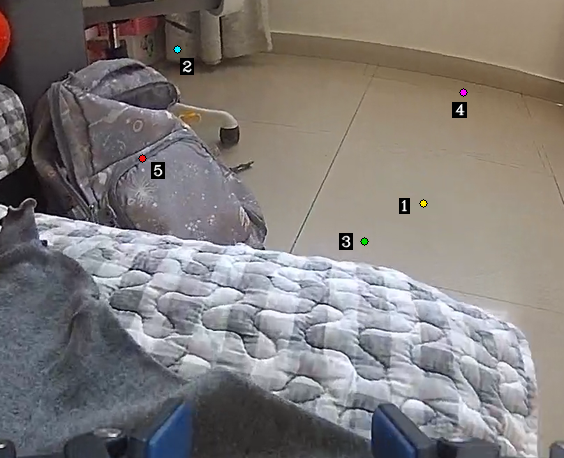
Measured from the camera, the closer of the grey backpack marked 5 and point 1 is the grey backpack marked 5.
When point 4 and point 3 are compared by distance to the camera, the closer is point 3.
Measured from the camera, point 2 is 1.88 m away.
